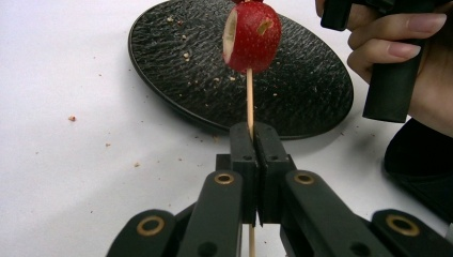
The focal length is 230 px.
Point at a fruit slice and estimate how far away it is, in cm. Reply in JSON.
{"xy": [252, 32], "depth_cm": 9.5}
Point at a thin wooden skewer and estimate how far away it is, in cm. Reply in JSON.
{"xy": [249, 70], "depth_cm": 11.0}
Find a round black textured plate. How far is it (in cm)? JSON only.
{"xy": [303, 96], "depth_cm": 20.7}
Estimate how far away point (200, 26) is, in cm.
24.3
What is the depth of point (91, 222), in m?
0.119
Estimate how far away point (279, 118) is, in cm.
17.6
